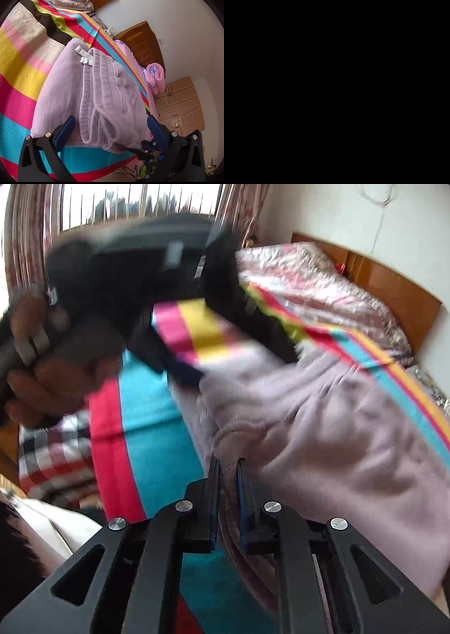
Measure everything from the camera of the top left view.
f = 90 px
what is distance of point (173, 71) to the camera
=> About 7 ft
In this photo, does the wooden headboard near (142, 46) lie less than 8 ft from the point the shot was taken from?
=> Yes
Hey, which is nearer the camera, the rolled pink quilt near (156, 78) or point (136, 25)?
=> Point (136, 25)
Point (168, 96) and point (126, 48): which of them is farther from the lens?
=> Point (168, 96)
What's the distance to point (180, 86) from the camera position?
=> About 7 ft
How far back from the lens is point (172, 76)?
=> About 7 ft
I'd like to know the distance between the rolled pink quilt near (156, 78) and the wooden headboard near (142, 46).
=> About 2 ft
